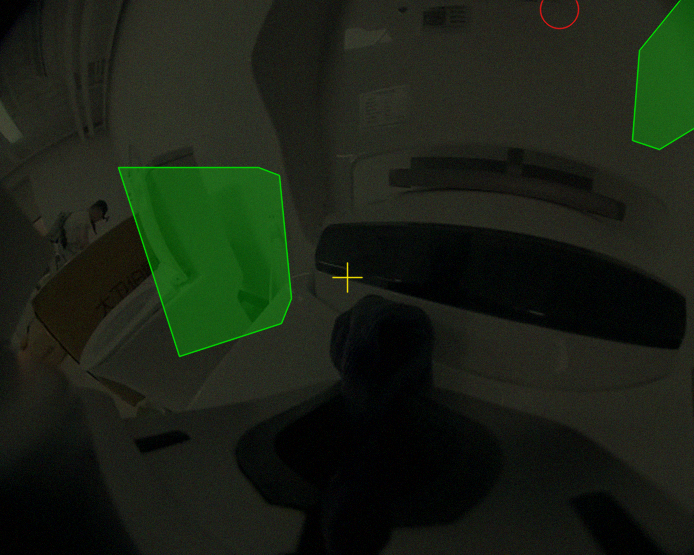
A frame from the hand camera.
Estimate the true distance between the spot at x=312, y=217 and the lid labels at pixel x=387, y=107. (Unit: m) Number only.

0.133

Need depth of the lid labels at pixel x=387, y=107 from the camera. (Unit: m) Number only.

0.143

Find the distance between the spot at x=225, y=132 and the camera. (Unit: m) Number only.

0.422

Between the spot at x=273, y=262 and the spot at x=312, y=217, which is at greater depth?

spot at x=273, y=262

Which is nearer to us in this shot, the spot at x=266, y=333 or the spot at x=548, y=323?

spot at x=548, y=323

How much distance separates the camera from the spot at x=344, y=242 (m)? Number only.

0.153

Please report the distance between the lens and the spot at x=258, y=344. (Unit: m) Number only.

0.155

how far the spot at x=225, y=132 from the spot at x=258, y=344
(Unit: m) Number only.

0.579

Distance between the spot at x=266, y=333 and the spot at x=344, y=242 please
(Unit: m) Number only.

0.102

